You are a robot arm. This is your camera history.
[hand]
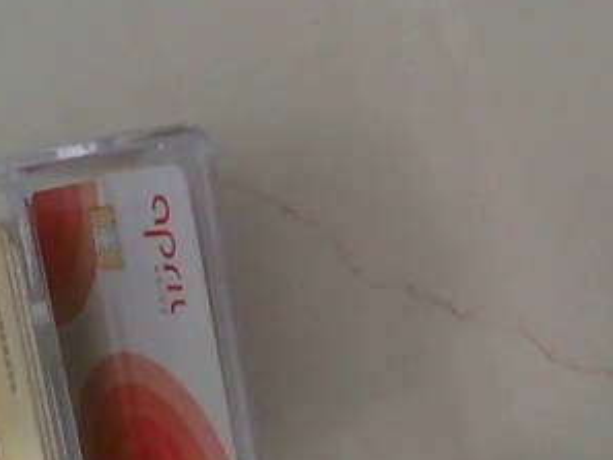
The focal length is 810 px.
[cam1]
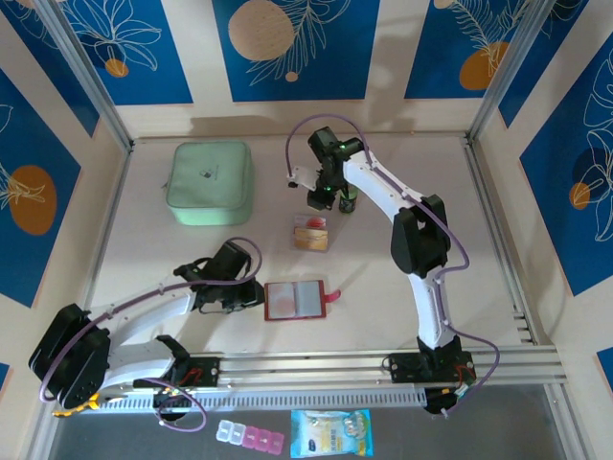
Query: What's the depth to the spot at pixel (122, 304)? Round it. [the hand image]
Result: 14 cm
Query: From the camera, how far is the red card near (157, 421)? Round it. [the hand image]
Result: 14 cm
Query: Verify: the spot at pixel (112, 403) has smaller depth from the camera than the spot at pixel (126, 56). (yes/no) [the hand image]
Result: yes
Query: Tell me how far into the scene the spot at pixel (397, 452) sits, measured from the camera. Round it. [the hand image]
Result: 19 cm
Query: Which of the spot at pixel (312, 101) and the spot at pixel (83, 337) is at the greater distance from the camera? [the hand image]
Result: the spot at pixel (312, 101)
